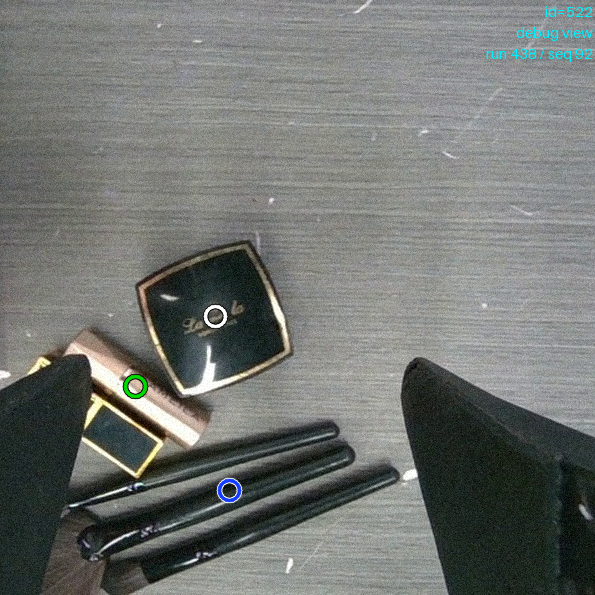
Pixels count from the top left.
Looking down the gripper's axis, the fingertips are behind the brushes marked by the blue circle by 21 mm.
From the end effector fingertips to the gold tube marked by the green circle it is 130 mm.
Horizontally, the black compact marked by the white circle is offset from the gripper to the left.
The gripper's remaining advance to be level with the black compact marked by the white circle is 81 mm.
